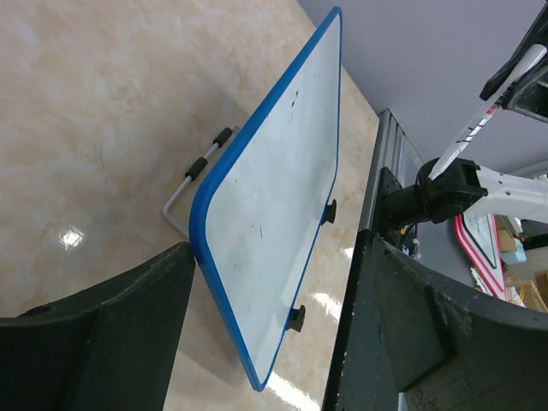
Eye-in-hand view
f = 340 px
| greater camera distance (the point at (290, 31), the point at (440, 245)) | The point at (440, 245). |
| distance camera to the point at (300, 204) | 29.1 centimeters. |
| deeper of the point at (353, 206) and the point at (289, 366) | The point at (353, 206). |
